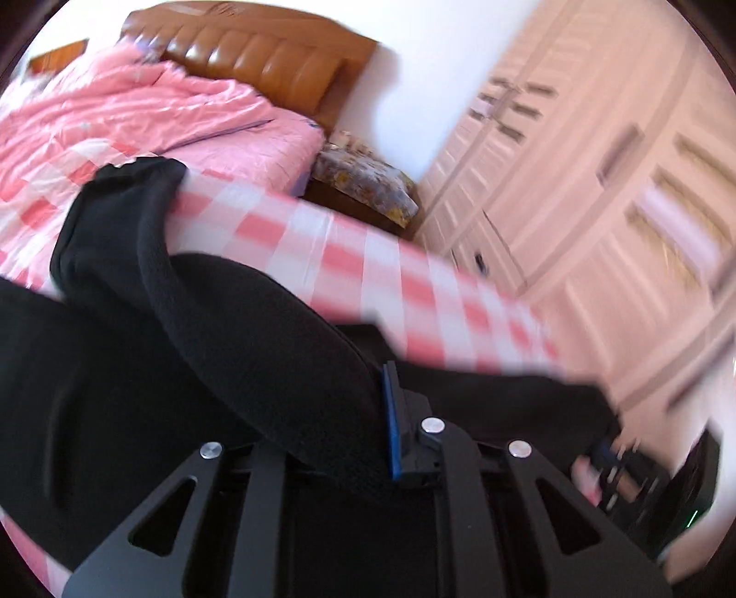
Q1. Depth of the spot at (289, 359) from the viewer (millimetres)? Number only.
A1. 93

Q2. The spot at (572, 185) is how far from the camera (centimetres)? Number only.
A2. 57.4

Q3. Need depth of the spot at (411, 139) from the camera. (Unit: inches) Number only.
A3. 57.1

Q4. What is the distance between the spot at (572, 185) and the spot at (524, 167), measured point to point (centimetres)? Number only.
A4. 24.5

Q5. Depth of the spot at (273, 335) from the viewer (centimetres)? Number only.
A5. 10.3

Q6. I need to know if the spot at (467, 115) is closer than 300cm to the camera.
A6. yep

